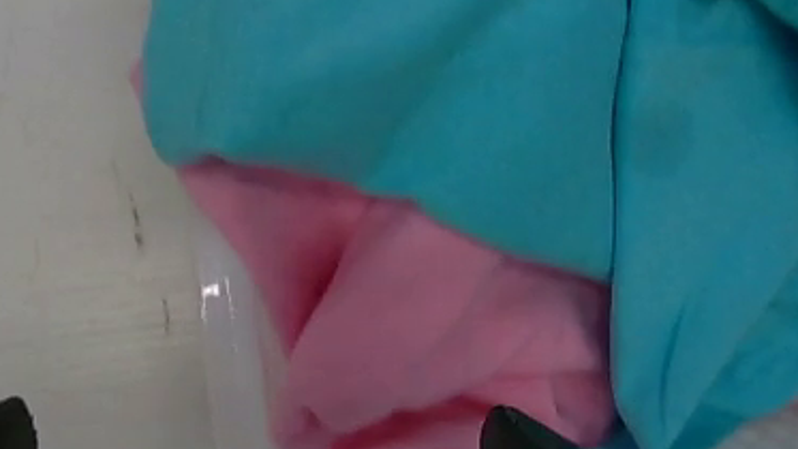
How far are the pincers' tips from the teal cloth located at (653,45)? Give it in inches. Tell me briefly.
roughly 6.0 inches
